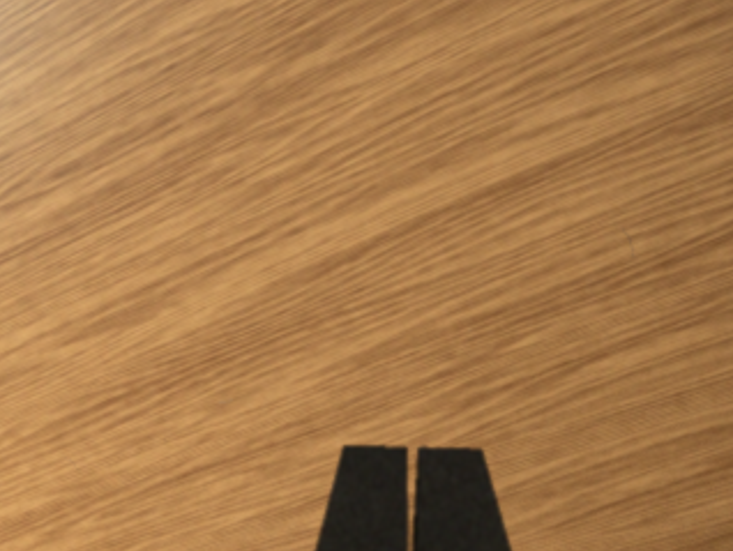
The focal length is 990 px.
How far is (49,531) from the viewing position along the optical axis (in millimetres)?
510

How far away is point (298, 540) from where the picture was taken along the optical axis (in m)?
0.505

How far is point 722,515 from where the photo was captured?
1.563ft

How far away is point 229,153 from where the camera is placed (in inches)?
14.17

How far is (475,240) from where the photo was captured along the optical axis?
38.0 cm

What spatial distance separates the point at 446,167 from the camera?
35.9 centimetres

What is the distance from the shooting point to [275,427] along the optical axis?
0.452 metres

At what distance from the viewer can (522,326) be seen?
15.99 inches

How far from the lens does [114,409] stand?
449 millimetres
